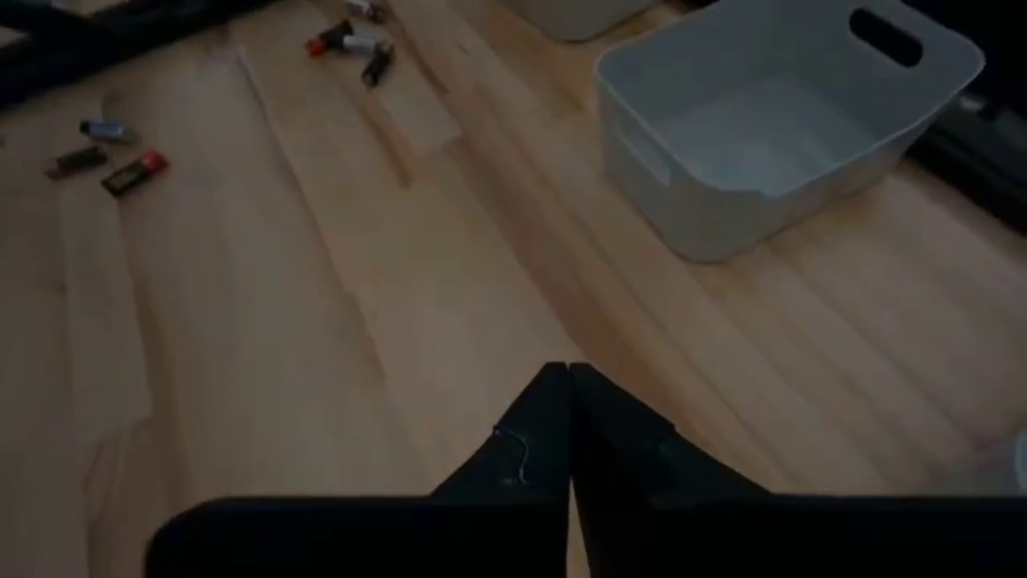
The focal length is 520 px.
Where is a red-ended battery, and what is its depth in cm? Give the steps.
Pixel: (148, 166)
Opposite edges: (108, 190), (162, 156)
Size in pixels = sqrt((162 - 108)**2 + (190 - 156)**2) = 64 px
True size ~ 4.9 cm
Distance from the camera = focal length * true size / size in pixels = 520 * 4.9 / 64 = 39.8 cm
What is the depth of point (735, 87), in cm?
39.8
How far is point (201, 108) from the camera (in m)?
0.475
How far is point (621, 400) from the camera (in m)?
0.083
